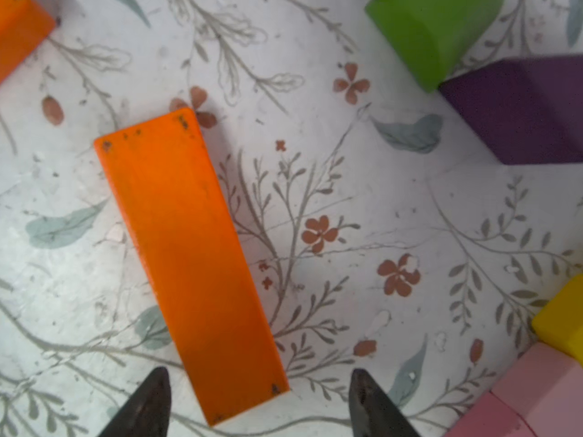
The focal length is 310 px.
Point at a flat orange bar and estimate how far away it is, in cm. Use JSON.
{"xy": [191, 263], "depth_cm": 9.0}
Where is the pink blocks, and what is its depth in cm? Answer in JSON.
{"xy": [540, 430], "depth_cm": 11.6}
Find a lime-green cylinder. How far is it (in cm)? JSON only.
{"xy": [437, 9], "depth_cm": 8.9}
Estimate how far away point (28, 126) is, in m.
0.093
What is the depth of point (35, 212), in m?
0.096
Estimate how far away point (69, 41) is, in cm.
9.2
